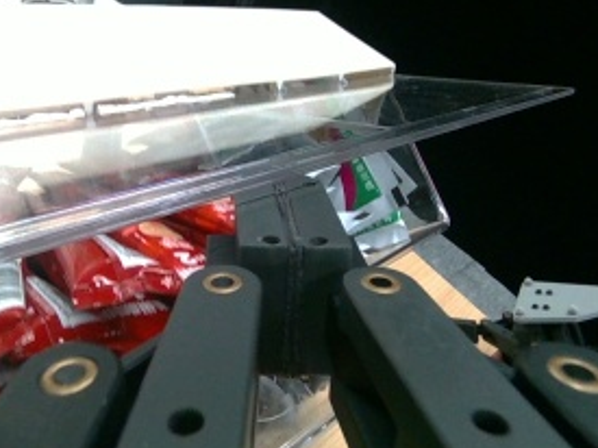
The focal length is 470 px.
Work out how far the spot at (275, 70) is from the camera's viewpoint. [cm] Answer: 21 centimeters from the camera.
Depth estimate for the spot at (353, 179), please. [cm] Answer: I'd say 24 centimeters.
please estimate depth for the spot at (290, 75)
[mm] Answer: Estimated at 211 millimeters.
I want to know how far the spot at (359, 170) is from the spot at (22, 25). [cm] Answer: 16 centimeters or so.
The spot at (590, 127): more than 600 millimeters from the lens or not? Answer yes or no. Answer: yes
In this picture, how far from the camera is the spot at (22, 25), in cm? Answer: The depth is 16 centimeters.
